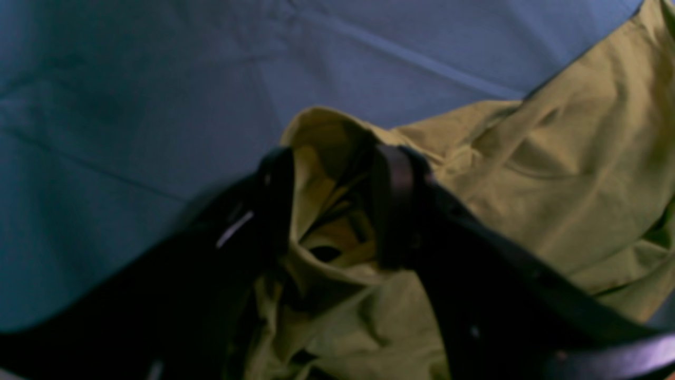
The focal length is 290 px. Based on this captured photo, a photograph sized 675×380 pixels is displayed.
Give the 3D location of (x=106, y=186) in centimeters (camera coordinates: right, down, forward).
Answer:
(-15.5, -0.4, 18.6)

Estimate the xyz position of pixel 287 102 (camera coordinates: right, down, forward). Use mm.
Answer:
(-41, -66, 208)

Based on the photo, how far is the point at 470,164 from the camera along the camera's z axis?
223 mm

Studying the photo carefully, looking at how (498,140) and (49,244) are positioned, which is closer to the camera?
(49,244)

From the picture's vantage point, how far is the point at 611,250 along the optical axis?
239mm

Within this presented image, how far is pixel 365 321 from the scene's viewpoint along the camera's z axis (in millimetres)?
189

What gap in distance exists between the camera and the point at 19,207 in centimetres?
17.6

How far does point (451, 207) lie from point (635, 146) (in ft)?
0.96

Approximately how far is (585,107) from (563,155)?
5.0 cm

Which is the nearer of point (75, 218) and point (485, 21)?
point (75, 218)

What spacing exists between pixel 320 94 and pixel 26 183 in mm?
199

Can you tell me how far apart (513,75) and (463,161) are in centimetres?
9.2

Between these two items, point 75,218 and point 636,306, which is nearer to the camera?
point 75,218

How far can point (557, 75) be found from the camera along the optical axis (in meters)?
0.25

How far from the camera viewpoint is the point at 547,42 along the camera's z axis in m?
0.25

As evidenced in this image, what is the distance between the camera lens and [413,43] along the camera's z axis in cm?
22.8

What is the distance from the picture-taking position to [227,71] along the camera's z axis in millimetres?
203
